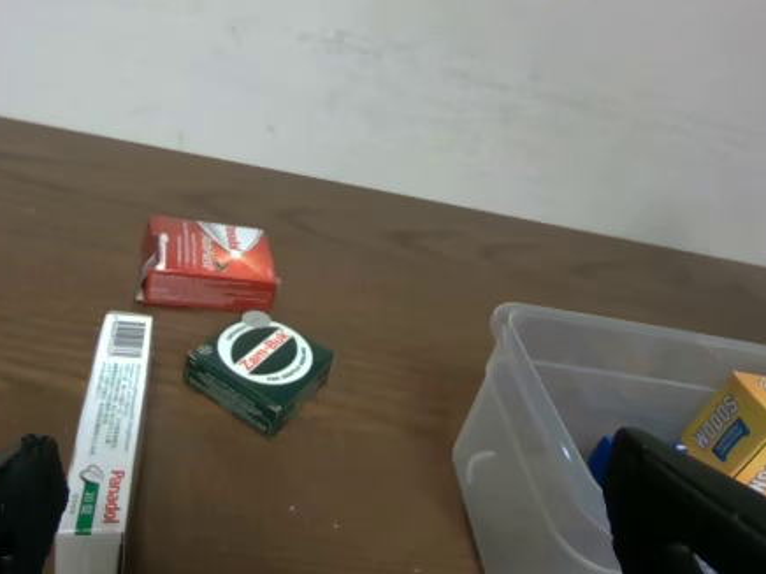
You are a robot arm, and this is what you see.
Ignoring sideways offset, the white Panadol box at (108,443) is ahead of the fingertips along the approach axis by 10 centimetres.
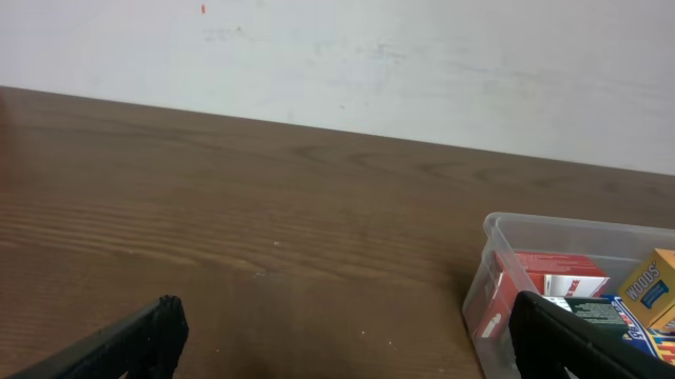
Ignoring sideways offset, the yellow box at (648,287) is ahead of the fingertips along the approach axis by 15 centimetres.
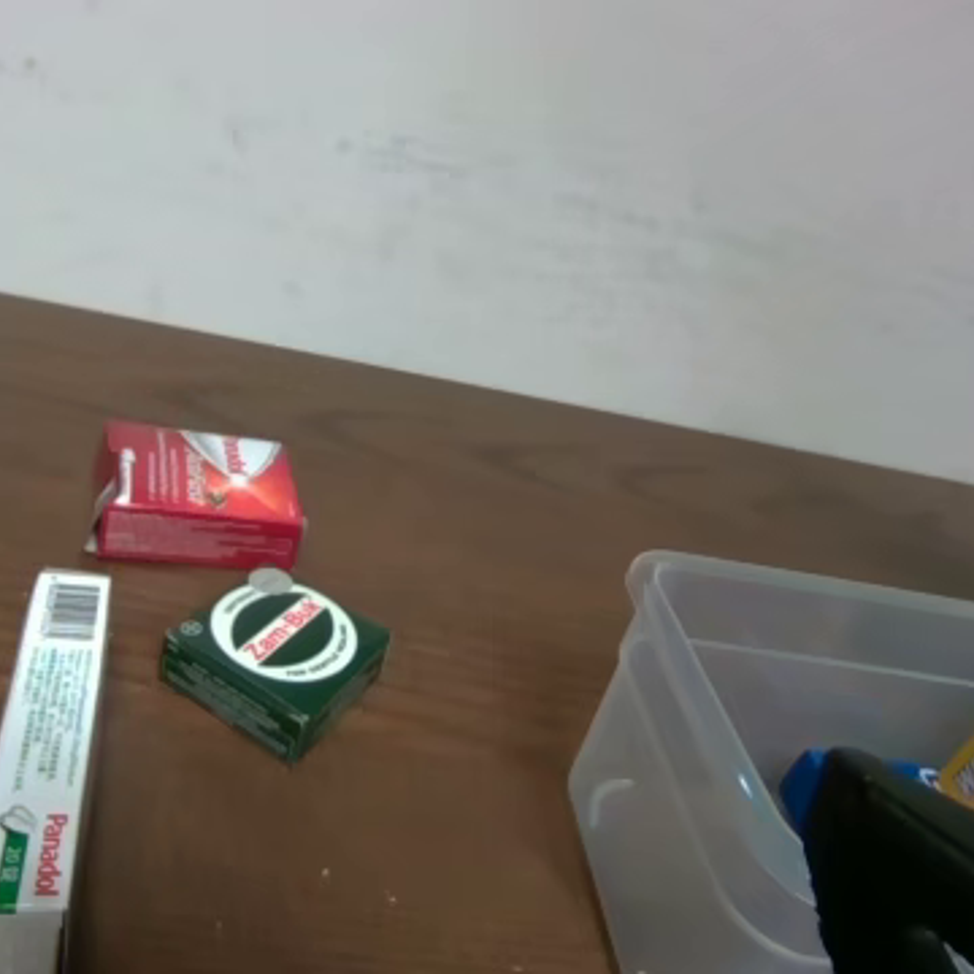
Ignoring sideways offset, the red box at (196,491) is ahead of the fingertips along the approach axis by 27 centimetres.
